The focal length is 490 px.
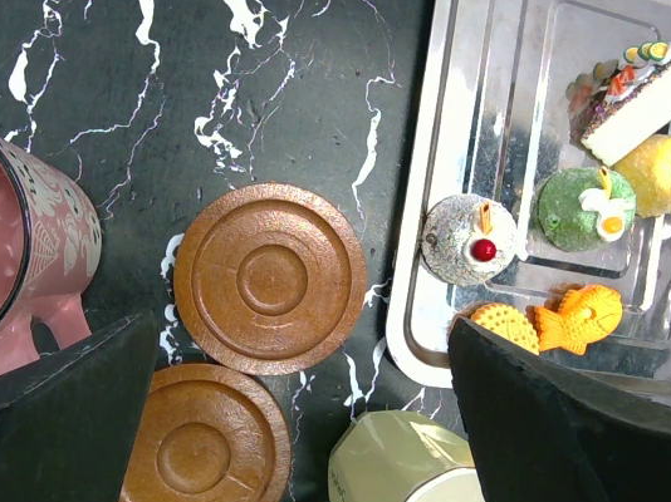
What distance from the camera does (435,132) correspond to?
12.24 inches

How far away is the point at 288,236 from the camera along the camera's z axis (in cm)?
28.1

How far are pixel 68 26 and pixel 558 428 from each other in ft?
0.971

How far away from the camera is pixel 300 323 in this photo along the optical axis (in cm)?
28.2

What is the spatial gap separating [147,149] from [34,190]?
115 millimetres

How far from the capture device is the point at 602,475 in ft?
0.244

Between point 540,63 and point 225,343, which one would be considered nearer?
point 225,343

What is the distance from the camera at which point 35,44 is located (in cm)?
25.6

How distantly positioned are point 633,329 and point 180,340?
305mm

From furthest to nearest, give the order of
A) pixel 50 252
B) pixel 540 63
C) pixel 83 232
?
1. pixel 540 63
2. pixel 83 232
3. pixel 50 252

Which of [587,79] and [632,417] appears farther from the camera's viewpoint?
[587,79]

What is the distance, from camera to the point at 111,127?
265 mm

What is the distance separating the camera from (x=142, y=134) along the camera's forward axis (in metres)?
0.269

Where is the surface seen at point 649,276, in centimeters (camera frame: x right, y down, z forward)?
(21.9, 1.8, 35.4)

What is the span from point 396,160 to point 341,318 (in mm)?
103

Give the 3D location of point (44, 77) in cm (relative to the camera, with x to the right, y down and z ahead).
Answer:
(-15.7, -9.4, 25.7)

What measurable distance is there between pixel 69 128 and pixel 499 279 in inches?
10.71

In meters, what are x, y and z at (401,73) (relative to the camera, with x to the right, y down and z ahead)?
(0.040, -0.110, 0.308)

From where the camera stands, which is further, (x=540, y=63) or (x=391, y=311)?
(x=540, y=63)

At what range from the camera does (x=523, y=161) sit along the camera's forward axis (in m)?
0.329

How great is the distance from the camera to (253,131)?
0.285m

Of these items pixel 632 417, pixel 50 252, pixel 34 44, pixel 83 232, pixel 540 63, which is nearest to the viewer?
pixel 632 417

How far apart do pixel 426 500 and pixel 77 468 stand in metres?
0.139
